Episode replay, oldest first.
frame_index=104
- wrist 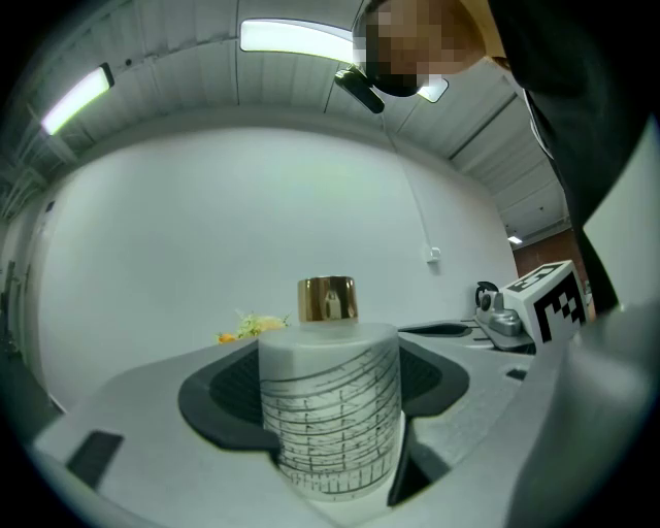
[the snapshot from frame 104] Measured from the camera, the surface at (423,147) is 1010 mm away.
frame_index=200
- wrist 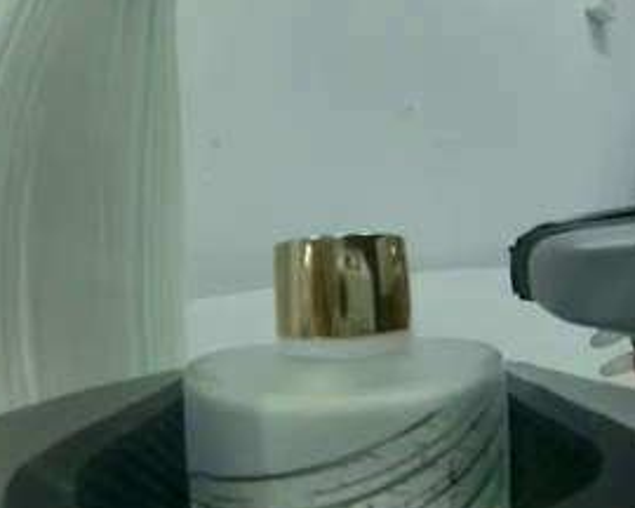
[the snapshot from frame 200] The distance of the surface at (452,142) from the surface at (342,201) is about 184 mm.
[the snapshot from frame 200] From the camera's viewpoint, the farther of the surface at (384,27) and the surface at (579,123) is the surface at (579,123).
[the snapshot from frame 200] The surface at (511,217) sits 514 mm from the camera.
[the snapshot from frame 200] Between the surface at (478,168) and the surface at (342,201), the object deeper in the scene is the surface at (478,168).
